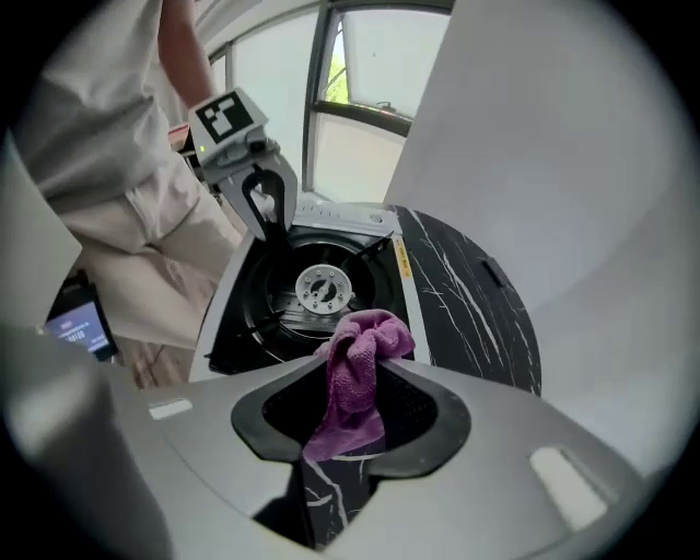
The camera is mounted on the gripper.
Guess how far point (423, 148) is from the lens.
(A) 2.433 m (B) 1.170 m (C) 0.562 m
(C)
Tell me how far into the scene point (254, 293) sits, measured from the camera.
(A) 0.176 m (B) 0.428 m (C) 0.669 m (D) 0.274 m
(A)
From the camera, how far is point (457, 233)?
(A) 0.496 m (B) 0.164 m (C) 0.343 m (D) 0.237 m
(A)
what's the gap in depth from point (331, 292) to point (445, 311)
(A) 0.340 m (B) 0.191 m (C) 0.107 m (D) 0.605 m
(C)
